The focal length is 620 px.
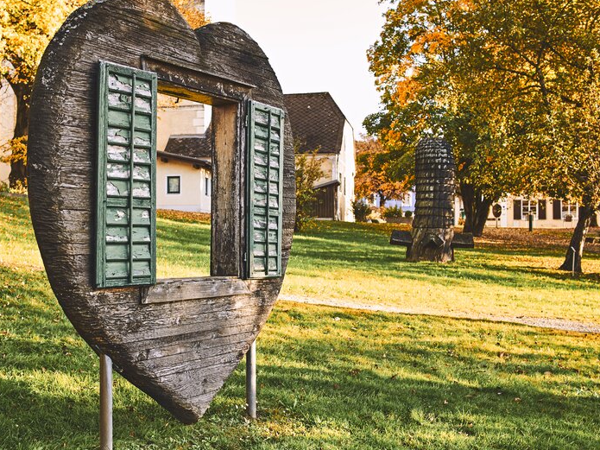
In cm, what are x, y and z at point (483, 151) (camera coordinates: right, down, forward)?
(704, -283, 2405)

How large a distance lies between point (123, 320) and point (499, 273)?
688 inches

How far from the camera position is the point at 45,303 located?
905 centimetres

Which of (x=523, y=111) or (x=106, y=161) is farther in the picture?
(x=523, y=111)

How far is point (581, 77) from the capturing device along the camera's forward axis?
18199 millimetres

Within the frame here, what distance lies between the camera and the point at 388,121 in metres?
36.8

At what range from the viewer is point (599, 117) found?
16053 mm

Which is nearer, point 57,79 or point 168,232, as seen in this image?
point 57,79

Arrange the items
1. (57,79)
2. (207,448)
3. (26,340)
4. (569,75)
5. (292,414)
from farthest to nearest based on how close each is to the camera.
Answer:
1. (569,75)
2. (26,340)
3. (292,414)
4. (207,448)
5. (57,79)

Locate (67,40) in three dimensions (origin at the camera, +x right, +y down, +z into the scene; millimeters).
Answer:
(-1551, -1234, 4042)

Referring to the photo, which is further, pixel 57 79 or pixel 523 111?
pixel 523 111

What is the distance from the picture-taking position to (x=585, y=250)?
29965 mm

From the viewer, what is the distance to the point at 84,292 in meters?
4.13

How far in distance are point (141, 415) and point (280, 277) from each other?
5.84 ft

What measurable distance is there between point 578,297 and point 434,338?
8.05 m

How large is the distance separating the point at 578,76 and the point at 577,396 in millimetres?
14176

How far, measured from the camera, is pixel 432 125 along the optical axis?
31333 mm

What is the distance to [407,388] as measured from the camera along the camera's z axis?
23.7ft

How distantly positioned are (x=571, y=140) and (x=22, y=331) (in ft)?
52.9

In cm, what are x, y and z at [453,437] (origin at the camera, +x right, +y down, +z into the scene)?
(143, 198, 582)

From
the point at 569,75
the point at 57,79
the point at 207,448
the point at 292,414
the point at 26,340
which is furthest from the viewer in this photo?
the point at 569,75

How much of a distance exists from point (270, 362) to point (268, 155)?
3.19 m

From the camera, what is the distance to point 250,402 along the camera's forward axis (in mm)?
5708
